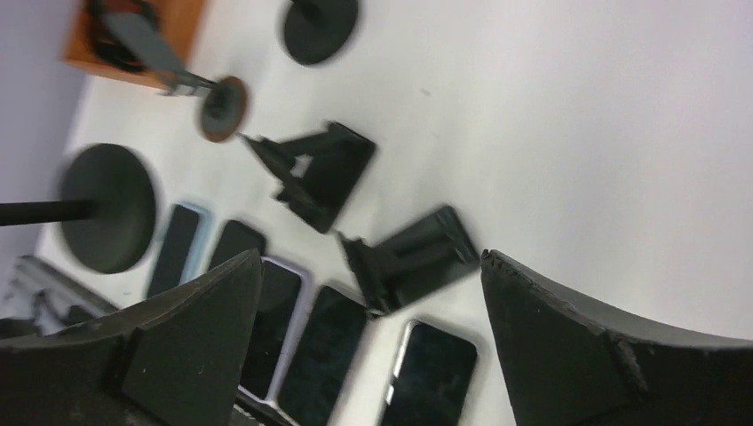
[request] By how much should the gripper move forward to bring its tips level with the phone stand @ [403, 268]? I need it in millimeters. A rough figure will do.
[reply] 79
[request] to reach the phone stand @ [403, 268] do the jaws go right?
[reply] yes
